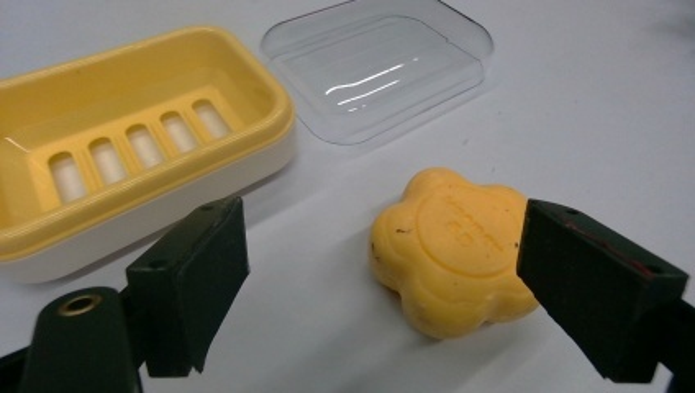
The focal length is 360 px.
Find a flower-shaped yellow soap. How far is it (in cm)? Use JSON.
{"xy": [448, 233], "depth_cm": 12.2}
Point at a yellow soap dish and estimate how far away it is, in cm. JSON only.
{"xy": [146, 126], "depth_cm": 18.1}
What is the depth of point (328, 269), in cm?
15.0
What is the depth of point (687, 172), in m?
0.191
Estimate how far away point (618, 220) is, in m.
0.171
